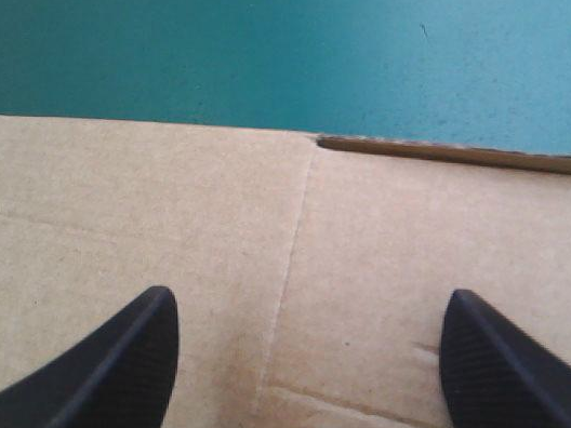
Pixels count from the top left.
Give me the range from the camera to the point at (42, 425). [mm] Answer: 70
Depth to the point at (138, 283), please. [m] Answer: 0.171
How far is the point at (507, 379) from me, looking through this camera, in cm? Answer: 8.9
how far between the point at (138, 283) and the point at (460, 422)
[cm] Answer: 10.3
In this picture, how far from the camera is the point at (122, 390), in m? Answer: 0.092
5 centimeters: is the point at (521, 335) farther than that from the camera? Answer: yes
